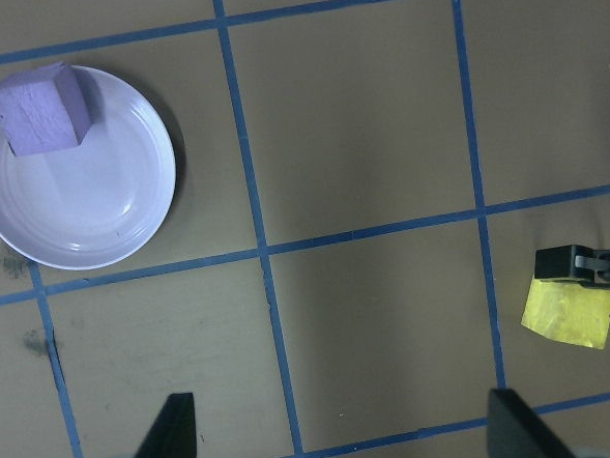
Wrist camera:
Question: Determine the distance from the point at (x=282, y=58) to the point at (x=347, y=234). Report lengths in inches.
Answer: 7.7 inches

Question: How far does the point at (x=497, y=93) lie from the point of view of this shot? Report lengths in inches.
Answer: 20.1 inches

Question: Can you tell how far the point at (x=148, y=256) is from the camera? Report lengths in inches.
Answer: 20.1 inches

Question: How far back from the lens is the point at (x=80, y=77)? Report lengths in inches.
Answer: 18.5 inches

